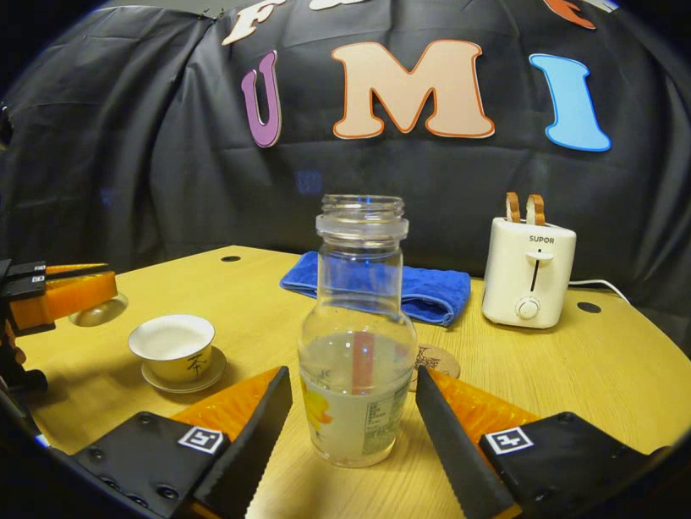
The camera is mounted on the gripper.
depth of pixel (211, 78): 68.7 centimeters
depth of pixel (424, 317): 36.5 centimeters
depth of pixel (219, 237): 85.5 centimeters
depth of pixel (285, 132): 62.9 centimeters
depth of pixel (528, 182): 43.1 centimeters
